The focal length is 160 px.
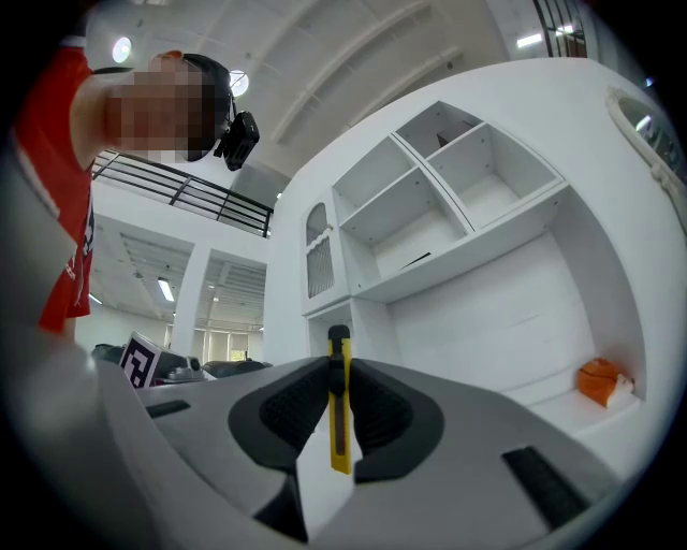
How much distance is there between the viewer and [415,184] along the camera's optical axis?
0.514 meters

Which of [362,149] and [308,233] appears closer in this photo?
[308,233]

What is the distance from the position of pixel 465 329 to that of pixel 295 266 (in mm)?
1330

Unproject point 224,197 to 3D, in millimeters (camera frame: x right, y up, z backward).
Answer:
(-2027, 1308, -2231)

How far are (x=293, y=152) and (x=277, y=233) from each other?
2.532 m

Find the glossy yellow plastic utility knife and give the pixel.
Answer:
(339, 432)

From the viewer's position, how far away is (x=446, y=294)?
0.527 metres

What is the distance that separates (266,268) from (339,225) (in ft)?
6.032

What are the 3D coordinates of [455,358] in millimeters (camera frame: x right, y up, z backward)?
(376, -284, -449)

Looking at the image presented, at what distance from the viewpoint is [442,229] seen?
581 mm

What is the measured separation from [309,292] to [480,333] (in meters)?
0.666

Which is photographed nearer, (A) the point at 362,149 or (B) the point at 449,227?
(B) the point at 449,227

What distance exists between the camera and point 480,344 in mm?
406

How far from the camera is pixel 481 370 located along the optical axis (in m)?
0.378

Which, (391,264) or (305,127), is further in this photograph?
(305,127)

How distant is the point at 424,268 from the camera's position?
16.37 inches

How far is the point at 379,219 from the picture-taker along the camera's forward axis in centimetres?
66.0

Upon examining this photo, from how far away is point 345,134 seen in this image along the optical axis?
144.7cm
